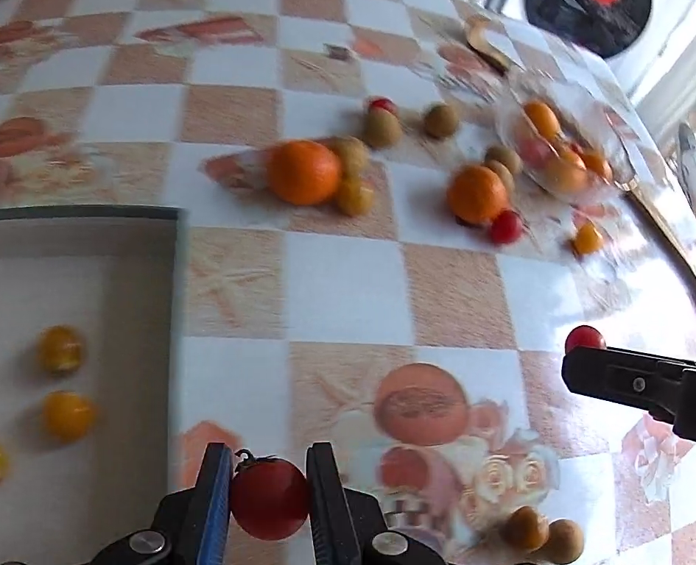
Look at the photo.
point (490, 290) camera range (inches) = 10.3
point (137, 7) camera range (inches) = 13.0
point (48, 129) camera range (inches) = 9.4
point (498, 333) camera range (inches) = 9.7
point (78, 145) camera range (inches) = 9.3
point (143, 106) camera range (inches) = 10.5
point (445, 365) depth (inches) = 9.0
